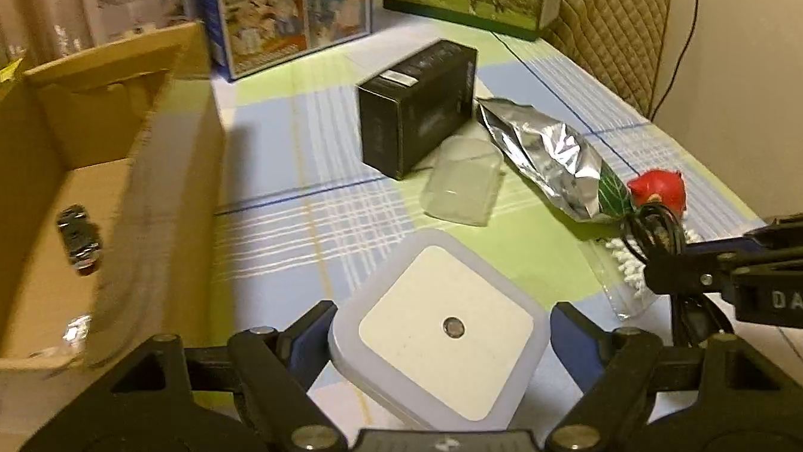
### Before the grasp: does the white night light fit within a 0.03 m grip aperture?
no

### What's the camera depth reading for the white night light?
approximately 0.133 m

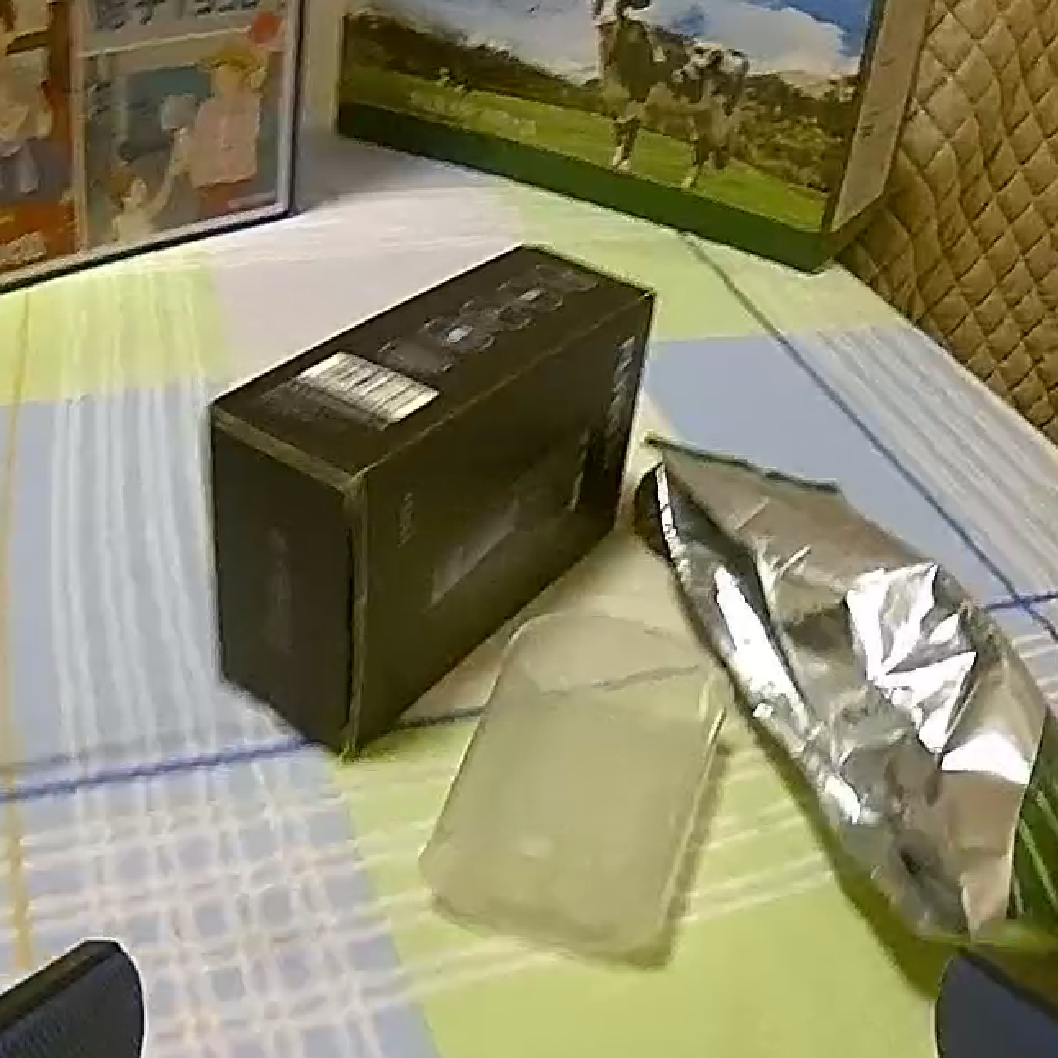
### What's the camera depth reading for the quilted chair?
approximately 0.760 m

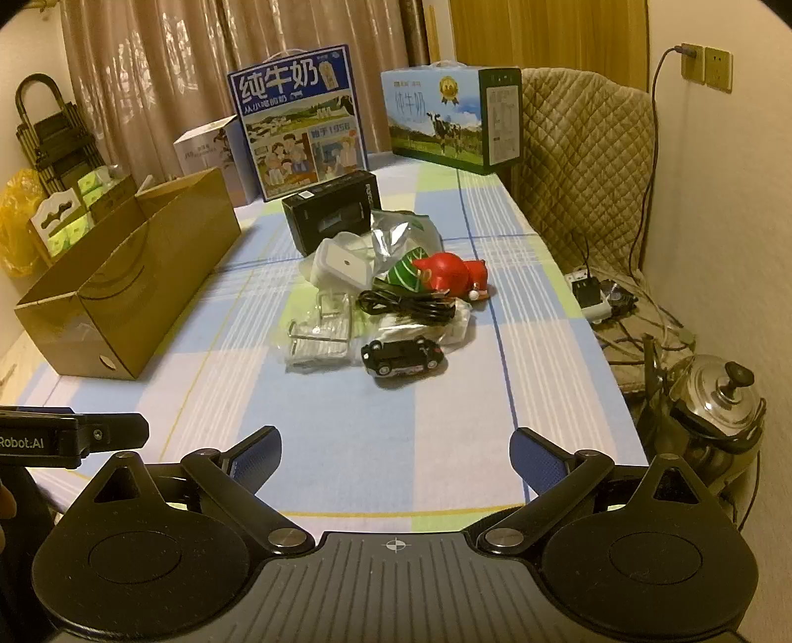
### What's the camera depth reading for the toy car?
approximately 0.299 m

